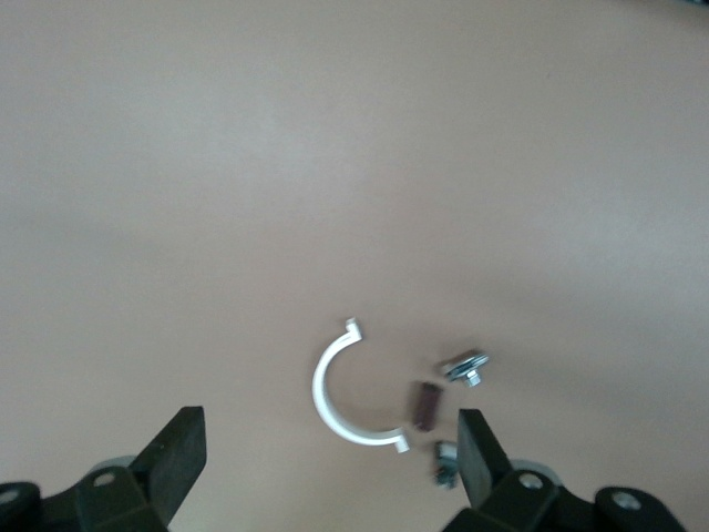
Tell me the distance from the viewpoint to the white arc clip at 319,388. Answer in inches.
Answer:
23.8in.
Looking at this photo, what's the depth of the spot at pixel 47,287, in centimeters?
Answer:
62.4cm.
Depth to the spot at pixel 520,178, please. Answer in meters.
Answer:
0.557m.
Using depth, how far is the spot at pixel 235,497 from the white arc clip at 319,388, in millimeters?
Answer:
229mm.
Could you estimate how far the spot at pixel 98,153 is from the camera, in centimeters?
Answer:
59.1cm.
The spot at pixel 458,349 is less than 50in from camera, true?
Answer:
Yes.
